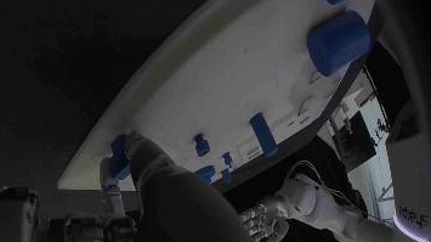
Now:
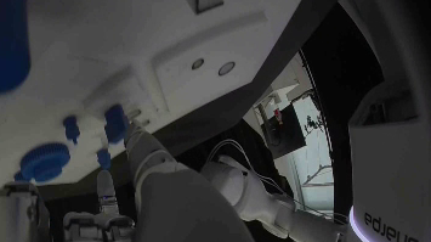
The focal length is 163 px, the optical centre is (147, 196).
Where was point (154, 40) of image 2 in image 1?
[275, 118]
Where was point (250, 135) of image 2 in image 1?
[323, 150]
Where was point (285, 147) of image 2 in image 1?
[357, 158]
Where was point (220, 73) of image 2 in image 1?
[300, 122]
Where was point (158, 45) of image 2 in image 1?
[276, 119]
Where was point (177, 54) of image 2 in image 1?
[283, 121]
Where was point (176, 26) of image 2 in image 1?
[285, 112]
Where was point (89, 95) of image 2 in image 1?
[242, 141]
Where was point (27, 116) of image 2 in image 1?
[216, 150]
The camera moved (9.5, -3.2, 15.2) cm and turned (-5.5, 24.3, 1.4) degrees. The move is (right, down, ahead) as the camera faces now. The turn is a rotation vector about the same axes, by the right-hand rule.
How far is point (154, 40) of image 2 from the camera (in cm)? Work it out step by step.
Match in image 1: (275, 118)
Lens distortion: too large to triangulate
Depth by eye ≈ 9.6 cm
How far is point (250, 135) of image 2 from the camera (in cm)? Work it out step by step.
Match in image 1: (323, 150)
Lens distortion: too large to triangulate
Depth by eye ≈ 121.7 cm
